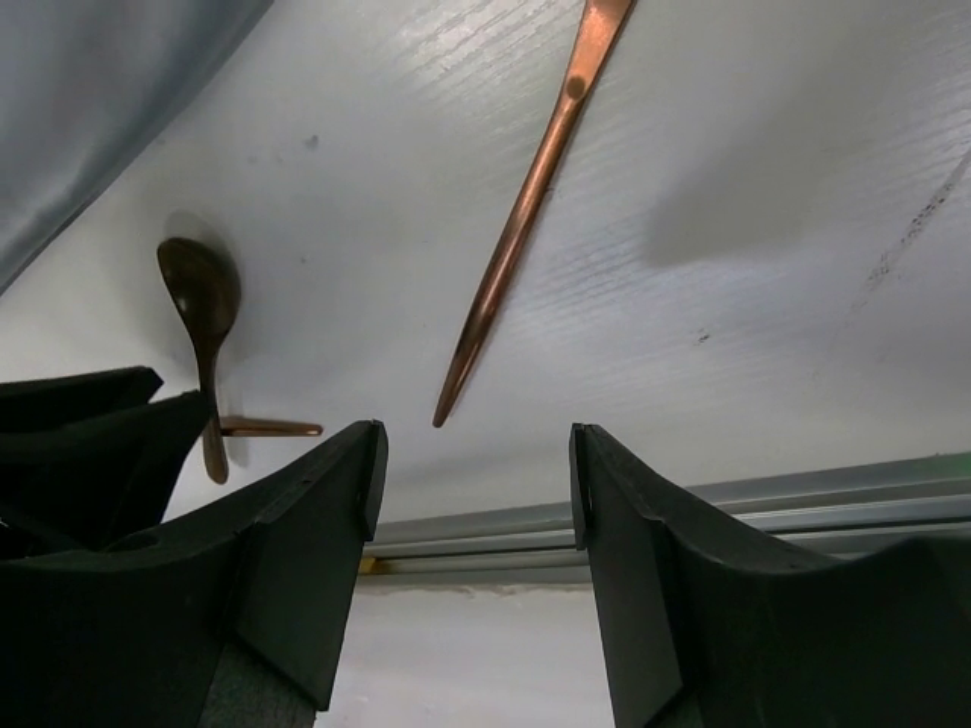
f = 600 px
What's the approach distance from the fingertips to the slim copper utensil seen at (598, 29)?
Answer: 6.4 cm
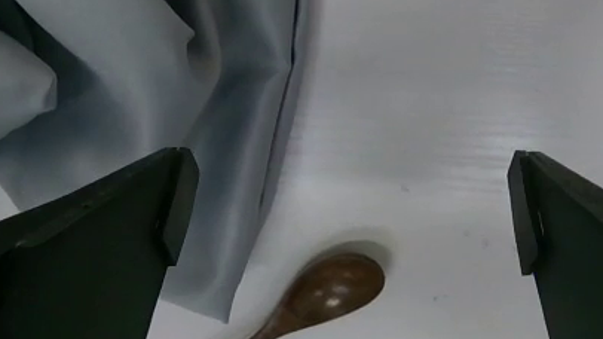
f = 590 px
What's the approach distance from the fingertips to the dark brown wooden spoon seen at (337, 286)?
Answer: 1.8 cm
